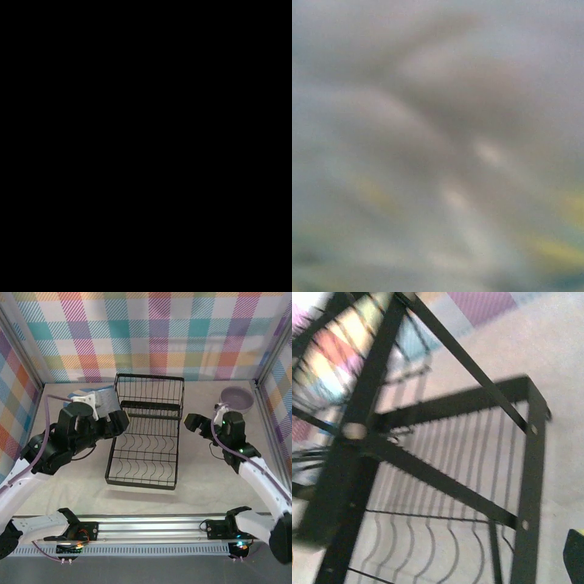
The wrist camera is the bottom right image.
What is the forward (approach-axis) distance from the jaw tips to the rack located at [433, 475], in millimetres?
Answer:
About 76 mm.
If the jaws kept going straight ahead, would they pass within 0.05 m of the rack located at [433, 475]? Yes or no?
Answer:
yes
